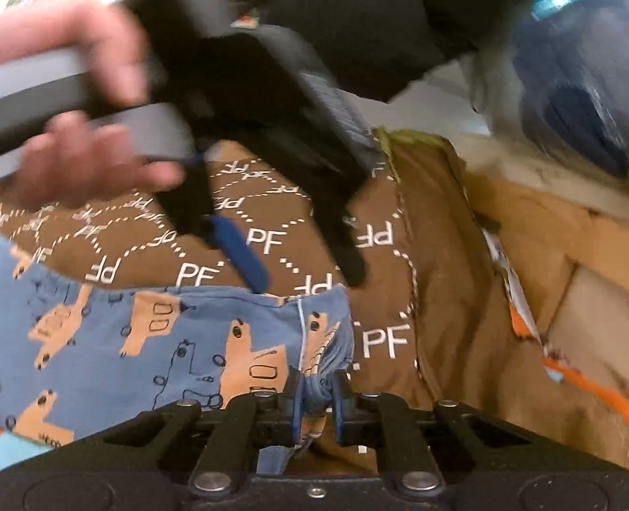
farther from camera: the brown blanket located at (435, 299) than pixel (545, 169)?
No
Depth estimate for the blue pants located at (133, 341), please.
Approximately 238 mm
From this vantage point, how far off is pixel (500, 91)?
Approximately 332 mm
